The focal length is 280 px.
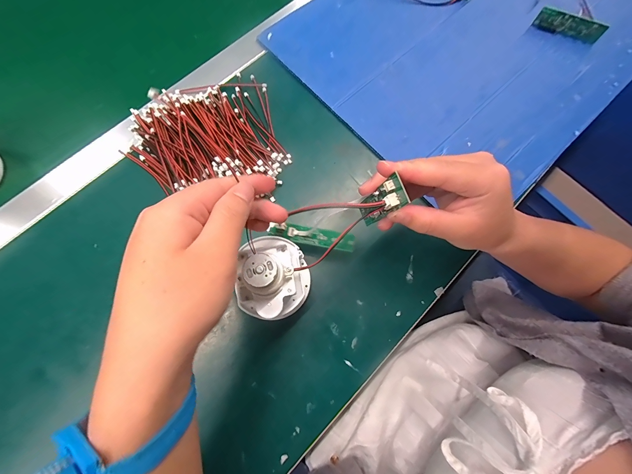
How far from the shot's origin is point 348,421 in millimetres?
386

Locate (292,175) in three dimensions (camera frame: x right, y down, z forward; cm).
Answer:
(-2.7, -6.9, 30.9)

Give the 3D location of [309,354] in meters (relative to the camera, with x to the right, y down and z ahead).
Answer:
(-0.007, 0.113, 0.266)

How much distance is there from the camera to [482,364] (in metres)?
0.340

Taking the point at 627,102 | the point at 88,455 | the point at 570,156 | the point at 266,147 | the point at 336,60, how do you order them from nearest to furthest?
the point at 88,455
the point at 266,147
the point at 336,60
the point at 627,102
the point at 570,156

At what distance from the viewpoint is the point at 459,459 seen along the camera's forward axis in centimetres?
22.4

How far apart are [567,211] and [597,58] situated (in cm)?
24.4

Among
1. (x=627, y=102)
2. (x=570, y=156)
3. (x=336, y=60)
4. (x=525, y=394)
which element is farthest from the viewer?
(x=570, y=156)

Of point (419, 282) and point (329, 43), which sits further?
point (329, 43)

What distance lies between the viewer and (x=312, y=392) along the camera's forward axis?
0.840 ft

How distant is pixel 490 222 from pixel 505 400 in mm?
155

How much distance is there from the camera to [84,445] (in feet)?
0.389

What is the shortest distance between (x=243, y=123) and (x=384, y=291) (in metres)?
0.240

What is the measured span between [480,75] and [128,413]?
1.497 feet

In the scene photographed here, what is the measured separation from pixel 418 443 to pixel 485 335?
0.156 m

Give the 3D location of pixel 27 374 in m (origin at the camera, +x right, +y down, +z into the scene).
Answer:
(-0.264, 0.126, 0.253)

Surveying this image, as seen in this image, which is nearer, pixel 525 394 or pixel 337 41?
pixel 525 394

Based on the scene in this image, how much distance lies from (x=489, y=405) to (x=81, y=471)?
11.46 inches

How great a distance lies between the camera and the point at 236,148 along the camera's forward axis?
28.9cm

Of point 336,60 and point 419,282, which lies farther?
point 336,60

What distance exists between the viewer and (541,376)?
241mm

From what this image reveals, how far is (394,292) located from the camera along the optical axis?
0.922ft

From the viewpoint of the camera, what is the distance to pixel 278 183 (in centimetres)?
30.2
